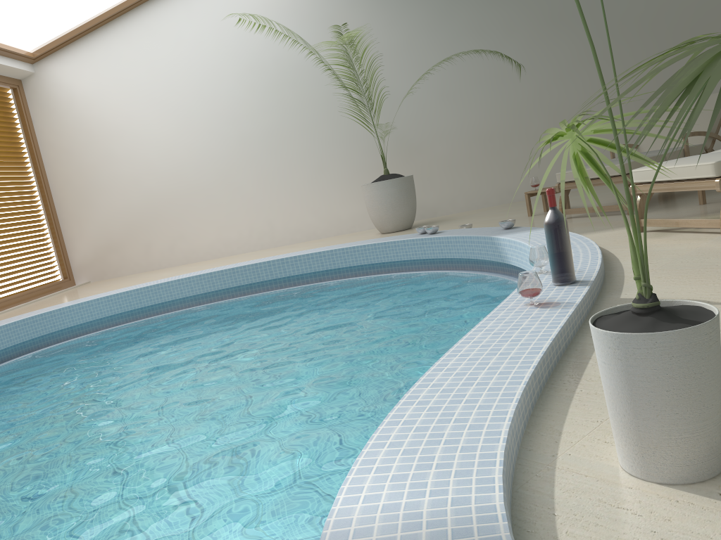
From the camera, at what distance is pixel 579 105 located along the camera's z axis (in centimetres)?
831

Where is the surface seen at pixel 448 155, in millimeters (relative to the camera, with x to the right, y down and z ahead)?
(1200, -1576, 8547)

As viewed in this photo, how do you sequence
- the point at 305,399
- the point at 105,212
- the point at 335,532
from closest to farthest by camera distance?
1. the point at 335,532
2. the point at 305,399
3. the point at 105,212

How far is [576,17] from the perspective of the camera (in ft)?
26.7

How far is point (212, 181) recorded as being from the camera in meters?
8.85

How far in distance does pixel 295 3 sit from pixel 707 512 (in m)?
8.42

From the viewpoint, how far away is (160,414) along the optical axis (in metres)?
3.20

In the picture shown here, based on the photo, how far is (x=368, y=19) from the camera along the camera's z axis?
328 inches

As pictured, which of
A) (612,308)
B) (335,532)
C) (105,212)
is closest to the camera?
(335,532)

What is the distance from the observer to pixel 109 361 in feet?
15.5

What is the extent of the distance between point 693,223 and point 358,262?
10.6 feet

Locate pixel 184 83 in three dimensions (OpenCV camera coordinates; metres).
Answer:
(-2.45, -2.59, 8.66)

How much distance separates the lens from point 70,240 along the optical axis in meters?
9.15

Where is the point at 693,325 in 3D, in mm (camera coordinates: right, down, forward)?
(654, 109, 1227)

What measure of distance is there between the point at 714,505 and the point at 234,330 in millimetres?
4154

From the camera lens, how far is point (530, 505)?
1.28 m

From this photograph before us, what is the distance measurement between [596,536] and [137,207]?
8.77m

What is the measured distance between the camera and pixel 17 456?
9.81 feet

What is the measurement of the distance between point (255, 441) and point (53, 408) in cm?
178

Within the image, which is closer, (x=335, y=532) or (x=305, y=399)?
(x=335, y=532)

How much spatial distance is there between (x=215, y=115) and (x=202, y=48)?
908mm

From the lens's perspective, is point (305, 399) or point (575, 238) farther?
point (575, 238)
